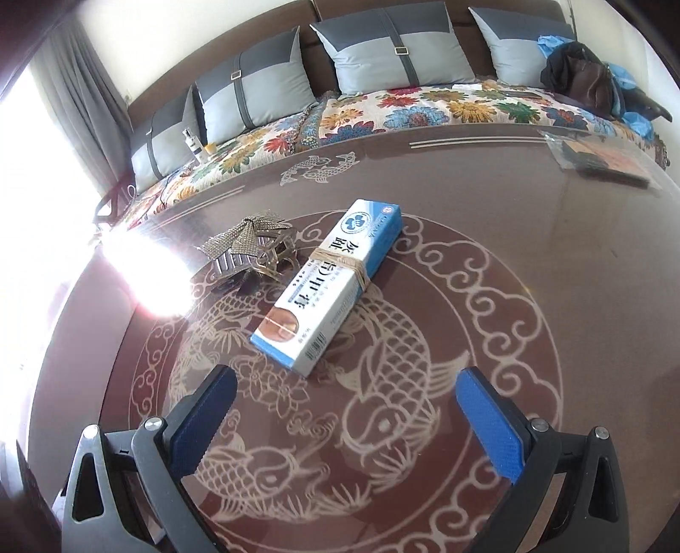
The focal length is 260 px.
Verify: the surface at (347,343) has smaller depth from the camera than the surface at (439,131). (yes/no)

yes

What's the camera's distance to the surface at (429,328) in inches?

6.1 in

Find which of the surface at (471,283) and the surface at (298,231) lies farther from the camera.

the surface at (298,231)

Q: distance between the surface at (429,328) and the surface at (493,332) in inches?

1.6 in

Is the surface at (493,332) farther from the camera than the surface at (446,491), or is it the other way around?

the surface at (493,332)

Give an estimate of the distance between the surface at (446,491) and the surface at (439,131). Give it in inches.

15.9 in

